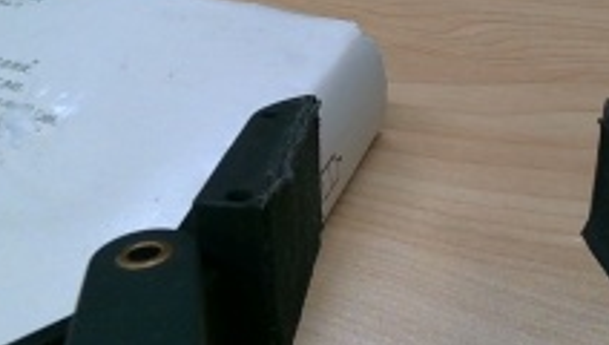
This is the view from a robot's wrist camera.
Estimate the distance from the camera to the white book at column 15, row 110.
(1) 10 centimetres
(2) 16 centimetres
2
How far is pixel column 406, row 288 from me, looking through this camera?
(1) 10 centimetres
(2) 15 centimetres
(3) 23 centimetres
2
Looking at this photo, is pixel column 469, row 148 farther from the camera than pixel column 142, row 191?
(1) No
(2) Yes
2
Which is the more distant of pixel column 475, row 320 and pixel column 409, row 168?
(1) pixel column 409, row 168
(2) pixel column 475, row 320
1
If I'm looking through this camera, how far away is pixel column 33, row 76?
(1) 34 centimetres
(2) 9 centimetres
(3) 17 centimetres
3
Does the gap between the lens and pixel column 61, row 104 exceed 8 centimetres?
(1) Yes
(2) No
1
